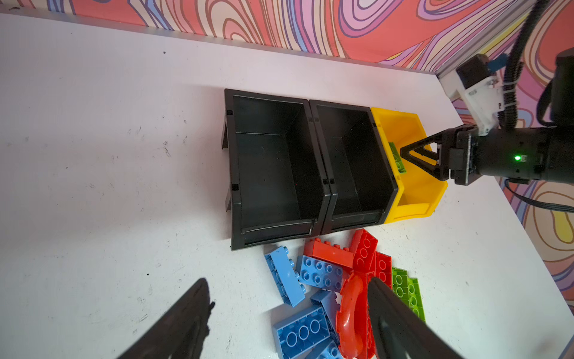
Q: Give your best guess for how wide the stud-up blue brick at (291, 289) is. Reply in plain English.
A: It measures about 30mm.
Q: From the camera's point of view, which is nearer: the stud-up blue brick at (291, 289) or the yellow bin at (421, 190)? Reply in plain English.
A: That's the stud-up blue brick.
